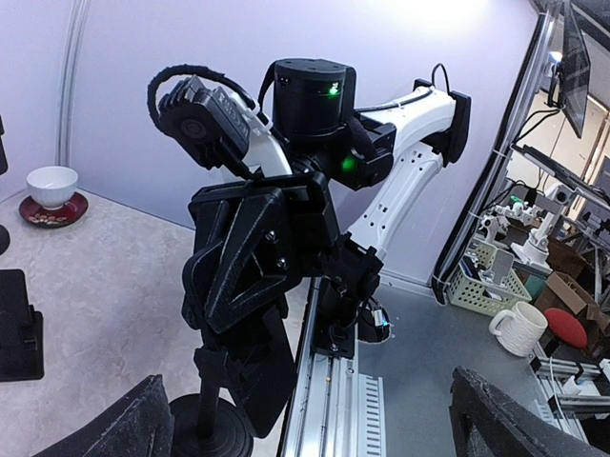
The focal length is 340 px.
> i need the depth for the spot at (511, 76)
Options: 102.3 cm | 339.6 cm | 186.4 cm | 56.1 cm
56.1 cm
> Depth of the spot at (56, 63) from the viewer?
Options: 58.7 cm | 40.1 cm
58.7 cm
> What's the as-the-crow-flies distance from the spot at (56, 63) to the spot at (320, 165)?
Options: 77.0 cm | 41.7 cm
77.0 cm
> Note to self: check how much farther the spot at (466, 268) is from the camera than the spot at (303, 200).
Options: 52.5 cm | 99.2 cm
52.5 cm
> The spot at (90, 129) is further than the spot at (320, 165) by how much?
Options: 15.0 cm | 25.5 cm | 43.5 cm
43.5 cm
